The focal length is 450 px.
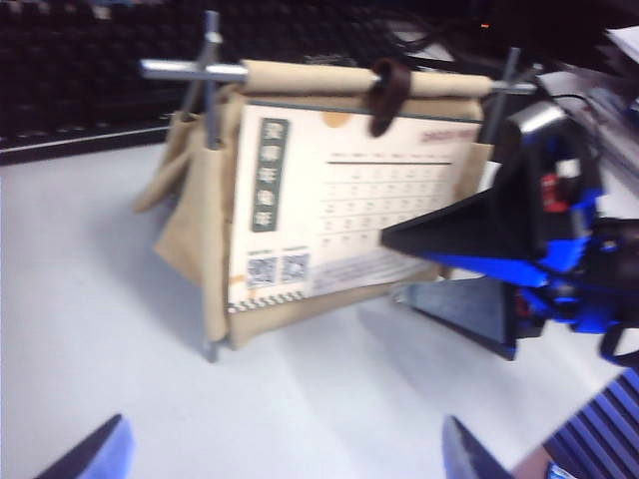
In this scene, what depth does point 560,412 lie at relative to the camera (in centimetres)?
32.7

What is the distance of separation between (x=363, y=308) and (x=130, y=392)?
16.0cm

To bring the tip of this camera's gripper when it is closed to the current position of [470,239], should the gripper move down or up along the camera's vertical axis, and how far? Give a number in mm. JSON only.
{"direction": "up", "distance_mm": 39}

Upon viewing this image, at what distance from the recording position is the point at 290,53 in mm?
446

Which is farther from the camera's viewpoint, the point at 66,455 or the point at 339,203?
the point at 339,203

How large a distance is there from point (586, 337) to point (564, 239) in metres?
0.24

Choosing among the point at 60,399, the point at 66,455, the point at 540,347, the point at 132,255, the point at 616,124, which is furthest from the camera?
the point at 616,124

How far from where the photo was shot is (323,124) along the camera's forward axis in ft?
0.77

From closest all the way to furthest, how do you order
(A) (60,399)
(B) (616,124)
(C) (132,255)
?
(A) (60,399)
(C) (132,255)
(B) (616,124)

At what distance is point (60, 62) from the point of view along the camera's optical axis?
1.117 feet

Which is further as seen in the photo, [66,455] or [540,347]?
[540,347]

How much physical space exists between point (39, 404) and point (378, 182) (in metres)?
0.21

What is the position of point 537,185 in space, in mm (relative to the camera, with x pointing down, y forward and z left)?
(-25, 207, -95)

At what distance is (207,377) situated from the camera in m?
0.26

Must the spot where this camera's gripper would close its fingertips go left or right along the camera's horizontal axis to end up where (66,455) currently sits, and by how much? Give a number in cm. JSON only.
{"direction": "left", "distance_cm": 3.7}

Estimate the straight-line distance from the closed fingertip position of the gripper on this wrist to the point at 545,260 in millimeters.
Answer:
153

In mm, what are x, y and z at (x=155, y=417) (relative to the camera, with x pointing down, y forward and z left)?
(92, 237, 90)

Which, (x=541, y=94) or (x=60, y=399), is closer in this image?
(x=60, y=399)

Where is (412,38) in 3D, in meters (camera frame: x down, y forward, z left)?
(-0.306, 0.689, -0.128)

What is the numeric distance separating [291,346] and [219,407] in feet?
0.19

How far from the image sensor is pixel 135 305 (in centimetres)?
27.3

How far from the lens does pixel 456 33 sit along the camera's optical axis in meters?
0.73

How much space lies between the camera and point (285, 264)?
26.1 cm

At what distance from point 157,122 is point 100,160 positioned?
0.170 feet

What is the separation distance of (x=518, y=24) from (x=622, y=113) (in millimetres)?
195

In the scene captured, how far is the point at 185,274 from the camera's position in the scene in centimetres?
27.0

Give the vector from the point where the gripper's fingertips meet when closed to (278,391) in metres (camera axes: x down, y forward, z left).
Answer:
(0.051, 0.173, 0.020)
